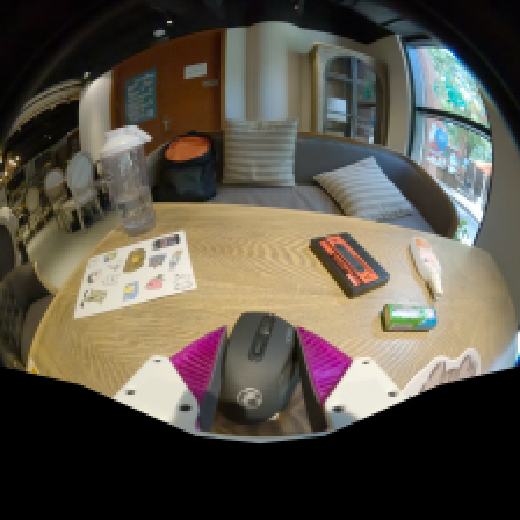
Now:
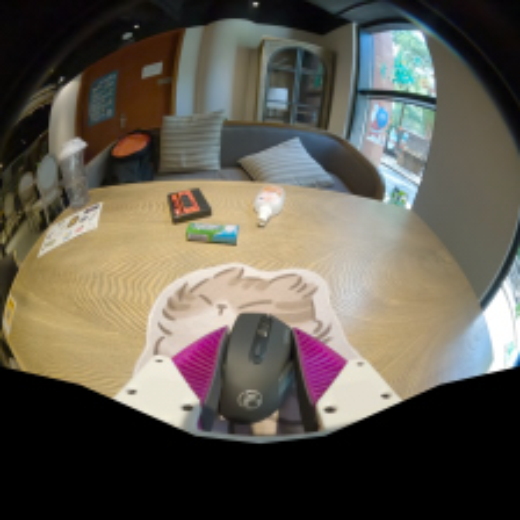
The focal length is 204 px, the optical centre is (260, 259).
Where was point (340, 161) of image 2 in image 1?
[414, 186]
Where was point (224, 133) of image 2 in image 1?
[297, 145]
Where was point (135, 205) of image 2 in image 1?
[256, 249]
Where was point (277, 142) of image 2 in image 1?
[353, 160]
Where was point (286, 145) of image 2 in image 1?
[363, 164]
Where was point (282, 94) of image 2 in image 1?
[340, 104]
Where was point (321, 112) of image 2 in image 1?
[379, 127]
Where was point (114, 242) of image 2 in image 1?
hidden
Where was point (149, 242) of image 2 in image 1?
[330, 337]
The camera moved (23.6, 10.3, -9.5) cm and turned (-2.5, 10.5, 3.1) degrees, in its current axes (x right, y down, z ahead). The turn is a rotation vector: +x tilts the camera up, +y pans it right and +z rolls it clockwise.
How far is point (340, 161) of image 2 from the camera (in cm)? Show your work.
In image 1: (414, 186)
Lens distortion: too large to triangulate
Depth ≈ 120.4 cm
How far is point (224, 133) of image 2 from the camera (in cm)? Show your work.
In image 1: (297, 145)
Lens distortion: too large to triangulate
Depth ≈ 114.7 cm
